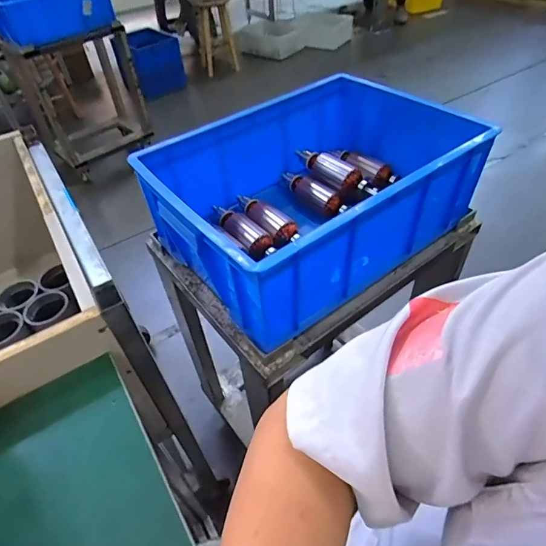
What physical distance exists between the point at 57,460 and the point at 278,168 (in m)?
0.634

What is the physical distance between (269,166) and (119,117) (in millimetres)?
2006

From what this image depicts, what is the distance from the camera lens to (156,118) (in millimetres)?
2377

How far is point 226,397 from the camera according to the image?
3.692 ft

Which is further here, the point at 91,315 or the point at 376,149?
the point at 376,149

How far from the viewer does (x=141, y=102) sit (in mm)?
2182

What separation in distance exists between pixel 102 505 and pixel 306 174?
634mm

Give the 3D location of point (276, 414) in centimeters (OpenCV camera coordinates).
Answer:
(0.2, 9.6, 26.8)

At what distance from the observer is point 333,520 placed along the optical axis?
0.229 meters

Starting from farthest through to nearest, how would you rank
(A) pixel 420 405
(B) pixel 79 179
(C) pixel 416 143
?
1. (B) pixel 79 179
2. (C) pixel 416 143
3. (A) pixel 420 405

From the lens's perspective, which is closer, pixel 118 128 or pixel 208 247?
pixel 208 247

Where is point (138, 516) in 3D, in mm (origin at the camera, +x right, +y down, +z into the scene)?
(-130, 235, 376)

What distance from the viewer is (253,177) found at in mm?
805

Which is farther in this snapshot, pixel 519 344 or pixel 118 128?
pixel 118 128

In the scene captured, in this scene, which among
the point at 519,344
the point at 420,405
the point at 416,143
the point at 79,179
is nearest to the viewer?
the point at 519,344

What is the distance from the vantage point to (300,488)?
23.6 cm

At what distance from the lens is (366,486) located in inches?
8.70

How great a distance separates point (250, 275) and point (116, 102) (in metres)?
2.384

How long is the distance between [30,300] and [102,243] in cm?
162.1

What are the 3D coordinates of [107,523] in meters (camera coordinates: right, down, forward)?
(-0.160, 0.241, 0.374)

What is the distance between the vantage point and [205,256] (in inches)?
20.40

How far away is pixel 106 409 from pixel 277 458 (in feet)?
0.961

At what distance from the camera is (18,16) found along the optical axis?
173.5cm
